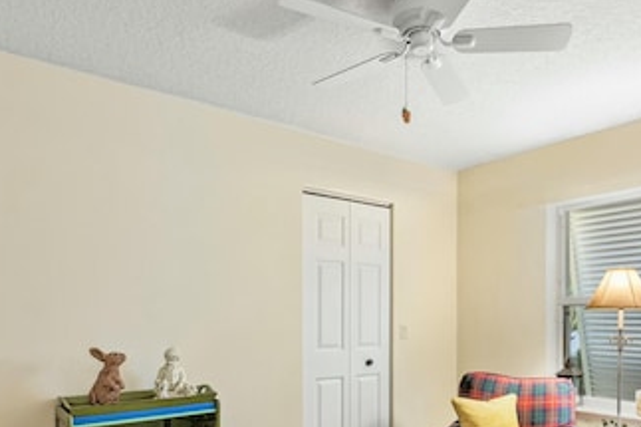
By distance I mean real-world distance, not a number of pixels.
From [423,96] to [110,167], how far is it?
1.74 metres

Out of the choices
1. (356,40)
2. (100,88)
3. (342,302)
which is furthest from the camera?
(342,302)

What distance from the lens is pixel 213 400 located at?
2.92m

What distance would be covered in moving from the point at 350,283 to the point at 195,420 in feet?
4.79

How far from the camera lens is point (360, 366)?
397cm

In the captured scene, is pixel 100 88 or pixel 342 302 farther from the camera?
pixel 342 302

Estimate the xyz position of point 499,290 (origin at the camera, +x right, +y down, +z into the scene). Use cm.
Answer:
(142, 62, 419)

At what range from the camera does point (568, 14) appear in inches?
90.2

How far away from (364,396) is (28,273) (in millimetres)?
2282

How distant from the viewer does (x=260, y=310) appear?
3.53 m

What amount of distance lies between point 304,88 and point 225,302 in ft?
4.38

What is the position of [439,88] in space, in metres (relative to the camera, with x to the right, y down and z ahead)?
(0.53, -0.53, 2.46)

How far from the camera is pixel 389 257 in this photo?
424cm

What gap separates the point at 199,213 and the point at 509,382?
7.17 ft

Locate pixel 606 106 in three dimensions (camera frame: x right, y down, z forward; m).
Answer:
(1.71, -0.63, 3.22)

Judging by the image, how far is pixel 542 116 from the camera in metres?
3.42

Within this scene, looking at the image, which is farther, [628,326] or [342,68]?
[628,326]

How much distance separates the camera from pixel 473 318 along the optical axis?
4.38 m

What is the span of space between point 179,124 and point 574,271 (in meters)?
2.86

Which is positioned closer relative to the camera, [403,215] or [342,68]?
[342,68]

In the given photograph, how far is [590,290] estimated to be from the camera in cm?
375

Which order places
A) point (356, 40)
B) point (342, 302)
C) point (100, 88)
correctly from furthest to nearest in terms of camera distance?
point (342, 302) > point (100, 88) > point (356, 40)

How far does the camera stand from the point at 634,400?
3.37m
